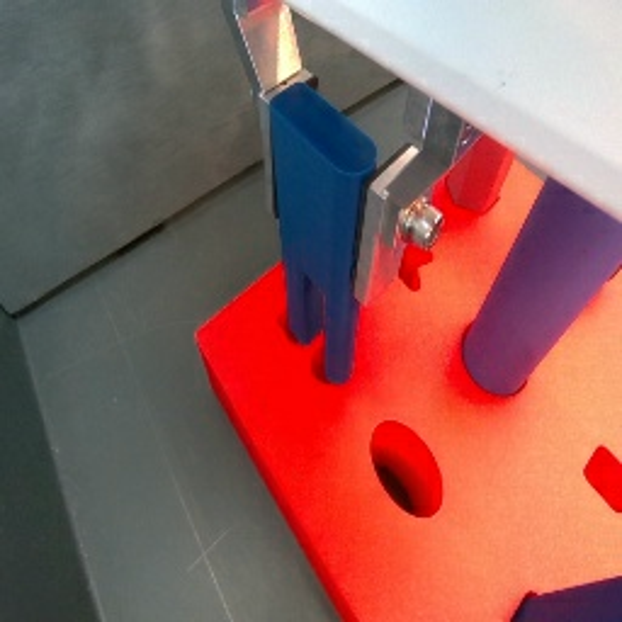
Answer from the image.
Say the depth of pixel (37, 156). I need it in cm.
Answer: ~25.7 cm.
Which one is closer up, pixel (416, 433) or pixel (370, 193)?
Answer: Pixel (370, 193).
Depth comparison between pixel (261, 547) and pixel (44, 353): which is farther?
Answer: Pixel (44, 353).
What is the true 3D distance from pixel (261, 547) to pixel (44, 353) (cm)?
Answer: ~17.6 cm.
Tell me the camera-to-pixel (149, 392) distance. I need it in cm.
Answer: ~24.3 cm.
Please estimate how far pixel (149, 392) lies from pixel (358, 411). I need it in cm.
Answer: ~13.8 cm.
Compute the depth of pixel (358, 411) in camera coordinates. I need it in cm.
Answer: ~18.6 cm.
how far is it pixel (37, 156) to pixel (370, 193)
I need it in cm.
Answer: ~25.4 cm.
